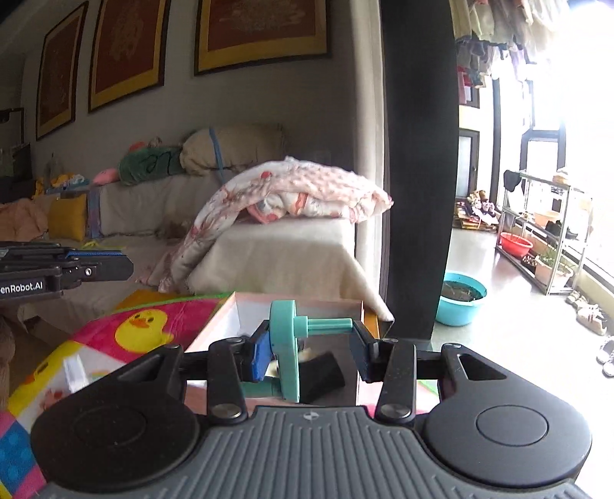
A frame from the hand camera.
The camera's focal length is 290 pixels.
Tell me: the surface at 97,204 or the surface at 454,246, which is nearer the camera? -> surface at 97,204
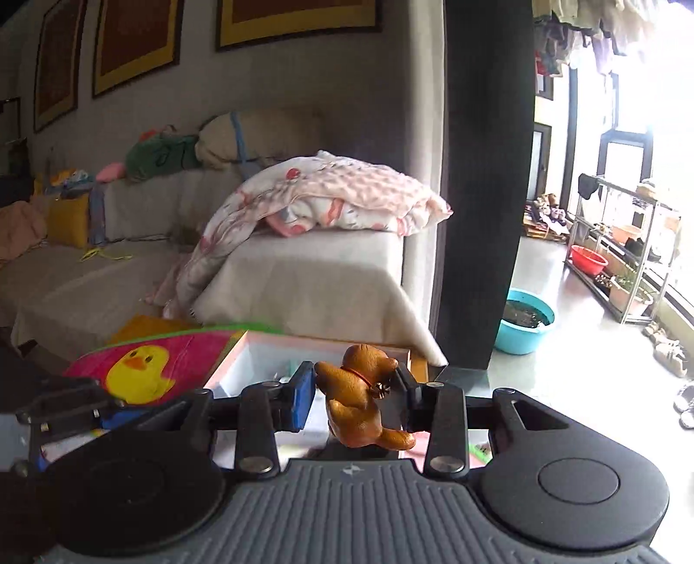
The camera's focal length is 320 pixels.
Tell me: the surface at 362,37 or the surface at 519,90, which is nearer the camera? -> surface at 519,90
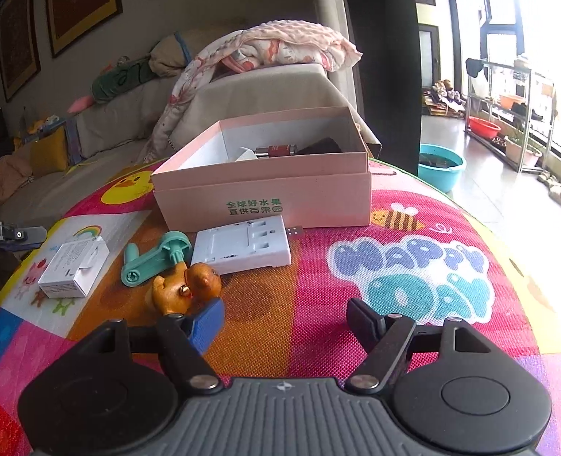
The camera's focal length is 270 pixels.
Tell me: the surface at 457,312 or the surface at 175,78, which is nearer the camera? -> surface at 457,312
